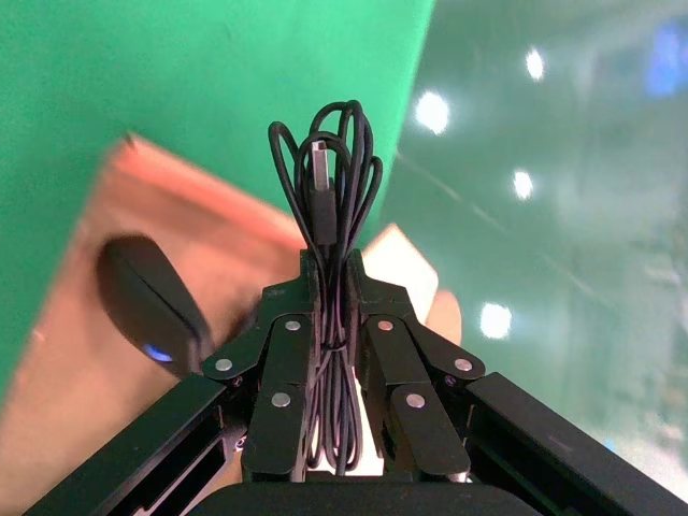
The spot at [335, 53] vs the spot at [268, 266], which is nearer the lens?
the spot at [268, 266]
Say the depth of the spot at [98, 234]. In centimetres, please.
27.6 centimeters
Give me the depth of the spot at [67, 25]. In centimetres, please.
26.8 centimeters
